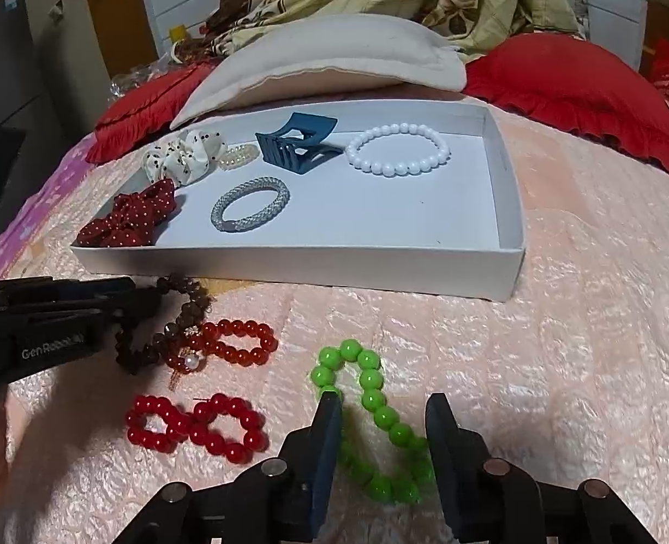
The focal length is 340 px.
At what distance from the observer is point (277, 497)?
2.59 inches

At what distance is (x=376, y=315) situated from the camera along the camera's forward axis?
0.16 meters

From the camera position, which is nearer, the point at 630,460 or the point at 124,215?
the point at 630,460

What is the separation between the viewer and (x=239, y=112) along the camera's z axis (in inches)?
17.61

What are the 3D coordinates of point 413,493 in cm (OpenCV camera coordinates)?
(2.7, 7.9, 10.0)

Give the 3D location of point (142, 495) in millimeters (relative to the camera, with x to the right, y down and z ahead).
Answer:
(-95, 98, 113)

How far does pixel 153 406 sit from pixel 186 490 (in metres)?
0.09

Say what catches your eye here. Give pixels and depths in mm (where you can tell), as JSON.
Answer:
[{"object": "tray", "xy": [511, 263], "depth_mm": 134}, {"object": "brown bead bracelet", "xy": [192, 305]}, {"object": "green bead bracelet", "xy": [374, 399]}]

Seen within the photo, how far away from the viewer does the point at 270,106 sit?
44.0 cm

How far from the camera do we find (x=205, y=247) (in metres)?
0.17

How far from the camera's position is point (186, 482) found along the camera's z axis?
0.382 ft

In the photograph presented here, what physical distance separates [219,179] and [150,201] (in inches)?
2.68

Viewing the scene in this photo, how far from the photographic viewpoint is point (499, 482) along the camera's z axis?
0.06 m

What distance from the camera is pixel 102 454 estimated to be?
0.426 feet

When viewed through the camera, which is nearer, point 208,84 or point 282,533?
point 282,533

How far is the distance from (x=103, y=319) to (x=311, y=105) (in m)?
0.27

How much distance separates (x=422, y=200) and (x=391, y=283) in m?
0.08

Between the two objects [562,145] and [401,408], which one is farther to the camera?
[562,145]
